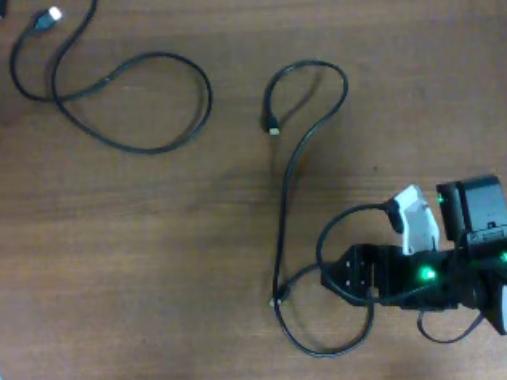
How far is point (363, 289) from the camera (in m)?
0.78
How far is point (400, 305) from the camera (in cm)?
77.2
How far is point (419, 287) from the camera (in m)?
0.76
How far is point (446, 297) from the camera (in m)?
0.74
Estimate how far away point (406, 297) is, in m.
0.78
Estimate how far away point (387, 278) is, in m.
0.77
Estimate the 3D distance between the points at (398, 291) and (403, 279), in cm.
1.4
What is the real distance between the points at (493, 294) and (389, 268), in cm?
14.8
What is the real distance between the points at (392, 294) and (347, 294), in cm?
4.9
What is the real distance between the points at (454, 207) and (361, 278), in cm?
12.3
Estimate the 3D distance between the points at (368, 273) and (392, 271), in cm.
2.5
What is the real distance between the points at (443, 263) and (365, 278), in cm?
8.2
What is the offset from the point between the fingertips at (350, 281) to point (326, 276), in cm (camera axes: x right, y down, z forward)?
-3.3, -1.0, -3.9
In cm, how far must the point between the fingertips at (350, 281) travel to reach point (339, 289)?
6.9
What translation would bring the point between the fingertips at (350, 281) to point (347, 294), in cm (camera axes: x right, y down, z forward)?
-1.7, 0.4, -8.4
